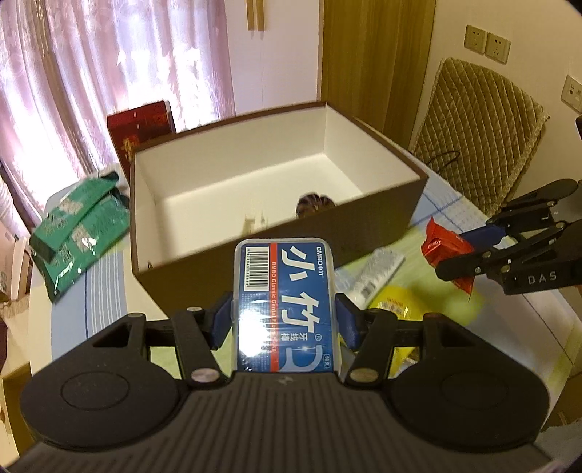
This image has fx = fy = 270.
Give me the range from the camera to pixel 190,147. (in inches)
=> 15.5
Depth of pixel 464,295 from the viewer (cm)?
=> 30.8
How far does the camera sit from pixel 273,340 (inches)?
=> 4.8
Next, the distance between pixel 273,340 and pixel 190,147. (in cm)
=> 35.8
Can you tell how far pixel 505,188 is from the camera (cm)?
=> 62.8
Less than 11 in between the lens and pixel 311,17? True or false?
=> False
